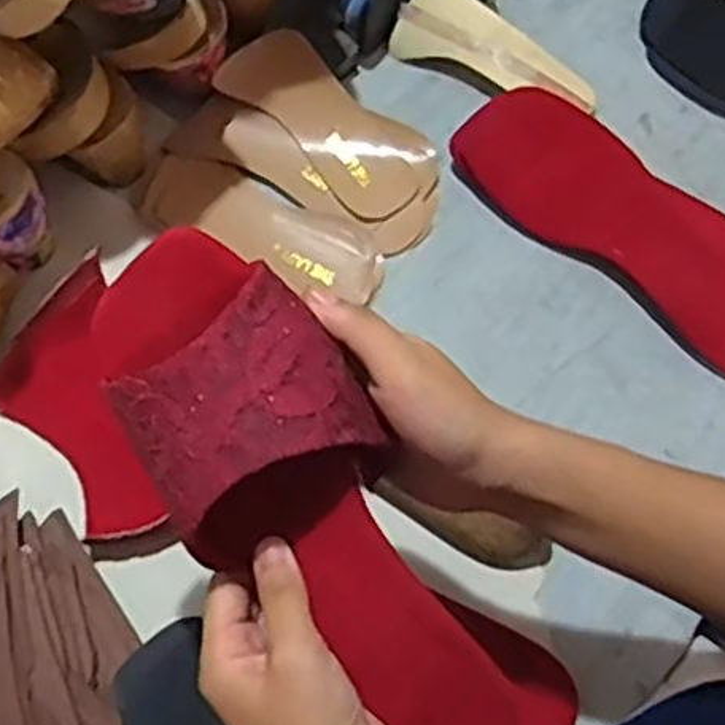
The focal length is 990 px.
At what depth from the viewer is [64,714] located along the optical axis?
509 mm

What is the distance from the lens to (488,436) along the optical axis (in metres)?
0.396

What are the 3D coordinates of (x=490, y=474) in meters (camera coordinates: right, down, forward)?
(0.051, 0.045, 0.399)

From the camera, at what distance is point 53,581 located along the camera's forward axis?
55.4 centimetres

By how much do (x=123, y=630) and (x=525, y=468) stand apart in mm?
273

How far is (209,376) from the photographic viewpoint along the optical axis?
1.225 ft

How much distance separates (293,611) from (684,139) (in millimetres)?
469

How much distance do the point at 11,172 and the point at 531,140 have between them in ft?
1.054

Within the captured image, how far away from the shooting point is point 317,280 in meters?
0.647

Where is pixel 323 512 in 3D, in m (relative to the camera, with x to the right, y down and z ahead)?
(-0.016, 0.061, 0.409)

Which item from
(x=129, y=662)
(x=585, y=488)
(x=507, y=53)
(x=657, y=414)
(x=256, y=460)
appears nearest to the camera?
(x=256, y=460)

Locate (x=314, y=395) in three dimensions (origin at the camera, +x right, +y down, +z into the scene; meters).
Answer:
(-0.018, 0.012, 0.380)

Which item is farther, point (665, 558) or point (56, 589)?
point (56, 589)

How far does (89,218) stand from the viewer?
666mm

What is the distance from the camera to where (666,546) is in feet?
1.337

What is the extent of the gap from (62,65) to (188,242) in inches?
9.87

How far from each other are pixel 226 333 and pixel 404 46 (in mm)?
416

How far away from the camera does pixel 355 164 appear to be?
0.679 meters

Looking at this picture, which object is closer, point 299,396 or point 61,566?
point 299,396

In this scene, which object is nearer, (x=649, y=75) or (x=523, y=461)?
(x=523, y=461)

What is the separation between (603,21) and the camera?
722mm

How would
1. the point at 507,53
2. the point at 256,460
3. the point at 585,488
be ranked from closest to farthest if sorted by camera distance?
1. the point at 256,460
2. the point at 585,488
3. the point at 507,53
